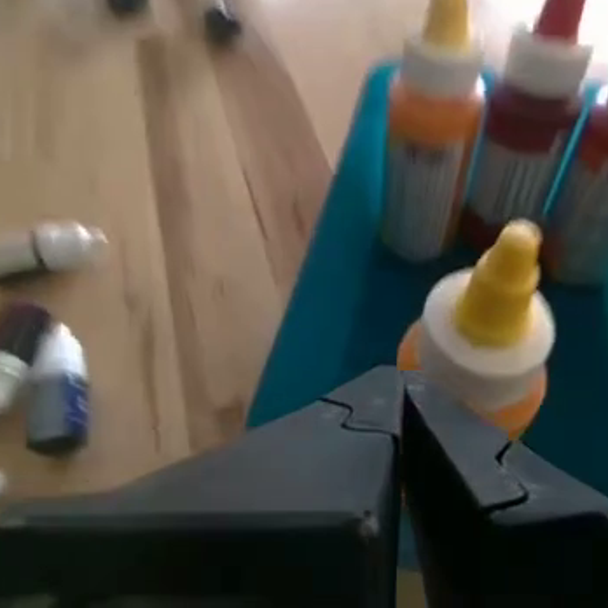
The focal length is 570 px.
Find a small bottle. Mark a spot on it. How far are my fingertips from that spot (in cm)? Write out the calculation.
Where the fingertips would meet: at (406, 389), depth ≈ 10.9 cm
Small bottle: at (537, 93), depth ≈ 19.2 cm
Ahead = object depth − fingertip depth = 19.2 − 10.9 = 8.3 cm
Right of the fingertips ≈ 5.3 cm
Down from the fingertips ≈ -8.6 cm
Distance = √(ahead² + right² + down²) = √(8.3² + 5.3² + (-8.6)²) = 13.1 cm
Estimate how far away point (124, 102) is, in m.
0.324
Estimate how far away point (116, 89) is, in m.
0.330
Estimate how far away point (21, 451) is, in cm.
19.9
